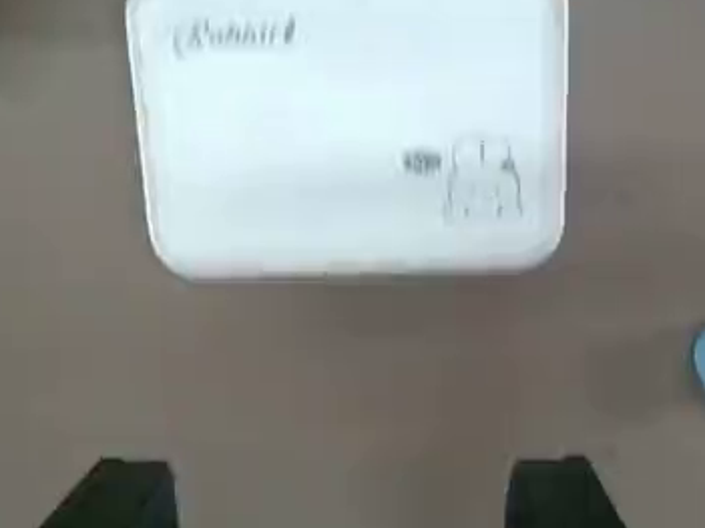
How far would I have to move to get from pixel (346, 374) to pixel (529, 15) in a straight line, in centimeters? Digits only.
30.5

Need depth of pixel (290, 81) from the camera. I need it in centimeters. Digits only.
55.5

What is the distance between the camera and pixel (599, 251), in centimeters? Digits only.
58.0

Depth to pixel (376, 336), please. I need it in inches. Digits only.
24.0

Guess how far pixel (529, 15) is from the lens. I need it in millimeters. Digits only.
531

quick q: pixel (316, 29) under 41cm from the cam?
No.

